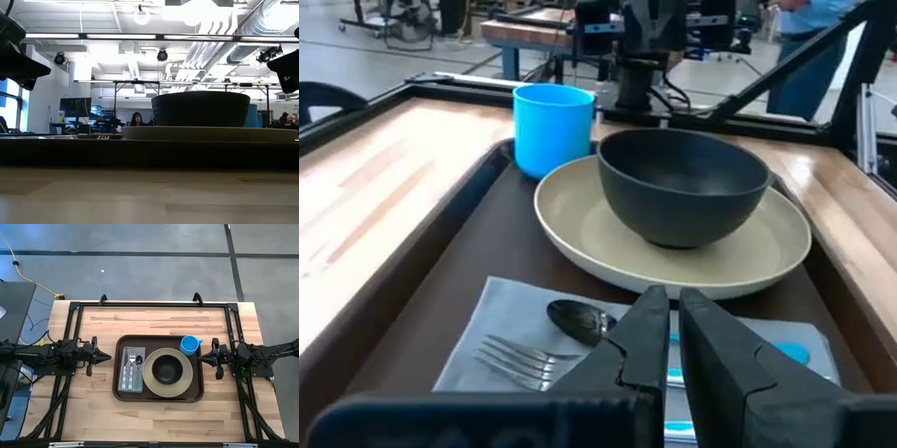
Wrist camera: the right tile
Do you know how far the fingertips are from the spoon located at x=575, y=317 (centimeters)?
That's about 17.4 centimeters.
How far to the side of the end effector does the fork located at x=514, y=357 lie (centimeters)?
From here, 8.6 centimeters to the left.
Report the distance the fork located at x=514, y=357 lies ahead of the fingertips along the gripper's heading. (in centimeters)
Around 11.6 centimeters forward.
